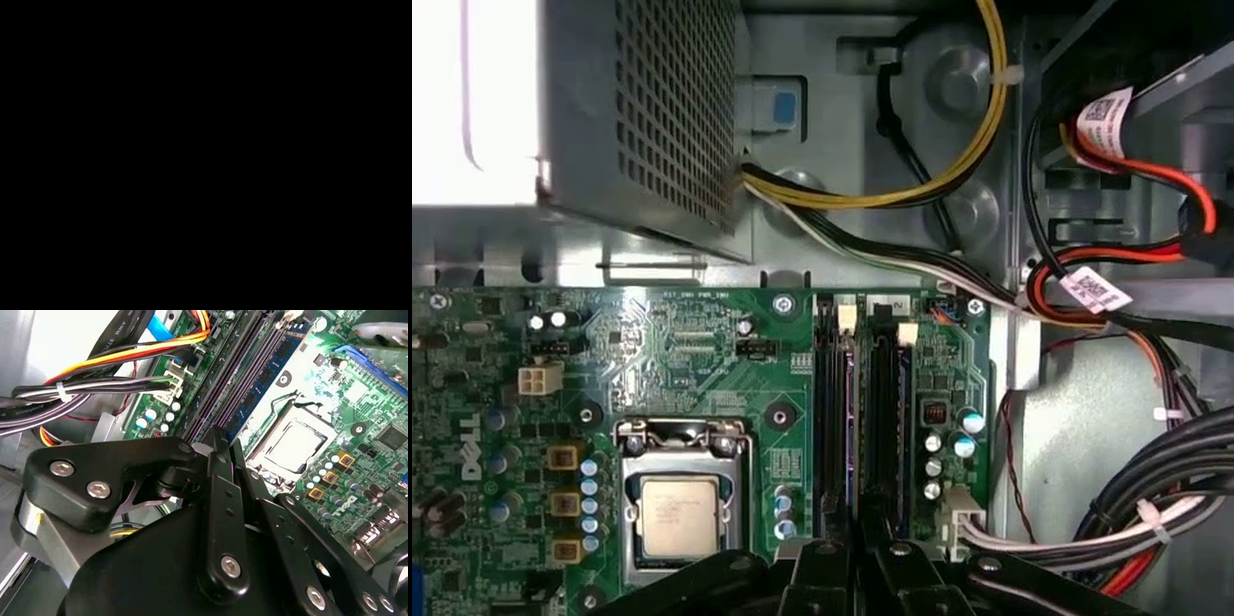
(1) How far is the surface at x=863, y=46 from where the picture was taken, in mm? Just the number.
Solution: 199
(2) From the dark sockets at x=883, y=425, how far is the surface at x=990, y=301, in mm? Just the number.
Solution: 59
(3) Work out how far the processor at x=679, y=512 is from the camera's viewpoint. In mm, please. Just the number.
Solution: 192
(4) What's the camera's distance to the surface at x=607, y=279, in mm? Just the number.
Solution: 197
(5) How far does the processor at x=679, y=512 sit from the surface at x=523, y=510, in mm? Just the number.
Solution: 64
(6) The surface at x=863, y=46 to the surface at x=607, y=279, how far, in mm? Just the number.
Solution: 135
